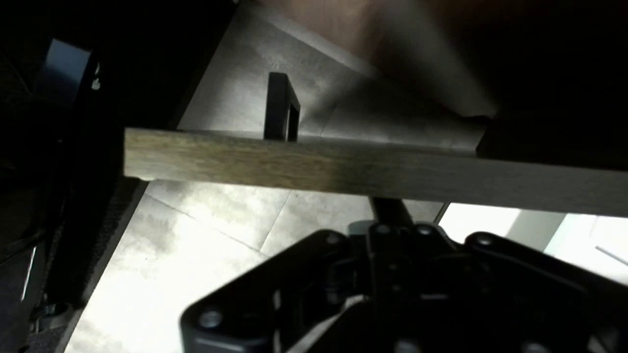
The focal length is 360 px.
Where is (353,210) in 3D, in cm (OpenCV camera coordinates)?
(8.6, 7.5, 84.3)

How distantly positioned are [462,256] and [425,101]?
77.4cm

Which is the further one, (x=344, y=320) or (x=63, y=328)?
(x=63, y=328)

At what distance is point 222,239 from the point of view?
0.847m

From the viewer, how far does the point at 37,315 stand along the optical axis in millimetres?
759

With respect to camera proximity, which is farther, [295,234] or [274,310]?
[295,234]

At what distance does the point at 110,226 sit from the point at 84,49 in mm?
389

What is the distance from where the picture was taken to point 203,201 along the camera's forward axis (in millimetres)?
838

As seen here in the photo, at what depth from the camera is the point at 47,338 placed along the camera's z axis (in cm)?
85.8

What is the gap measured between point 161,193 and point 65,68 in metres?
0.312

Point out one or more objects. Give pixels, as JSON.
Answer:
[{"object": "handle", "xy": [276, 106]}]

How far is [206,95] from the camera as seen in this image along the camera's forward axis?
81.1 centimetres

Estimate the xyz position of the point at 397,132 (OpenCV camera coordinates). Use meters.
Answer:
(0.185, -0.106, 0.829)

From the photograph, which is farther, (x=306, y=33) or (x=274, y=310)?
(x=306, y=33)

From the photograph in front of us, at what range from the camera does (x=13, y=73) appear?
2.341 feet

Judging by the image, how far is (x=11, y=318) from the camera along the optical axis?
703mm

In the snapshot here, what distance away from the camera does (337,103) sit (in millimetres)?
822
